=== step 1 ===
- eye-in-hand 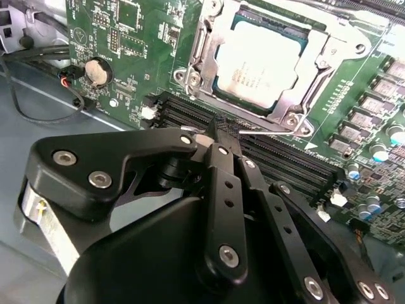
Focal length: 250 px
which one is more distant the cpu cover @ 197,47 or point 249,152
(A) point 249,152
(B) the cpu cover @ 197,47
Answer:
A
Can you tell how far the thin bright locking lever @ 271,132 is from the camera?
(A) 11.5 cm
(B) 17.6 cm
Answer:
B
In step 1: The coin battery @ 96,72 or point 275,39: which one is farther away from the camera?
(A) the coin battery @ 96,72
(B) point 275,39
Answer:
A
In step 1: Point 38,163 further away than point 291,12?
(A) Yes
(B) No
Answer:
B
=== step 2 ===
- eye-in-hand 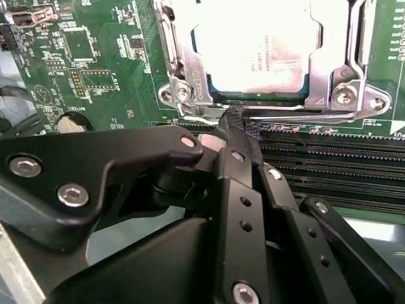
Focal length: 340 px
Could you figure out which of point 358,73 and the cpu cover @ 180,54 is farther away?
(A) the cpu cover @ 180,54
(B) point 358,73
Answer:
A
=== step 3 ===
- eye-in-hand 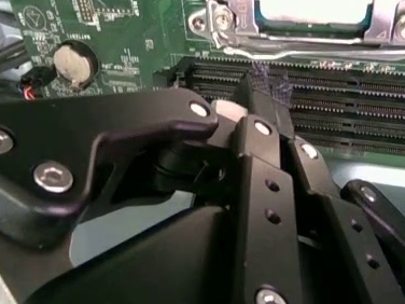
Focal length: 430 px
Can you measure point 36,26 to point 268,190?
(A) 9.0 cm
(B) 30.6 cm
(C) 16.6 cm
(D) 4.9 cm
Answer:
C
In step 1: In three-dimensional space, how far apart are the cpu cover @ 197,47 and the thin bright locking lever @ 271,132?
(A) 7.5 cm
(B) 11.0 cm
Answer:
A
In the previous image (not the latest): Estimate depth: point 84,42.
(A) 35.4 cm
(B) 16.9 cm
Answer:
B
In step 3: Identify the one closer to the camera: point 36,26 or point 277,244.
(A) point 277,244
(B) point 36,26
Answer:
A
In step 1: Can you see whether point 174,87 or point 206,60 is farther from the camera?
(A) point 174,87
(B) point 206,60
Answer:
A
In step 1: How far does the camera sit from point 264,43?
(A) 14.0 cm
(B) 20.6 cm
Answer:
A
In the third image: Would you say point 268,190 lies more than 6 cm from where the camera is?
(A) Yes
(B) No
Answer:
A
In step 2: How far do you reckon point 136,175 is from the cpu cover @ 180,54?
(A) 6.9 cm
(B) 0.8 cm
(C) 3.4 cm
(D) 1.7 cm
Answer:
A
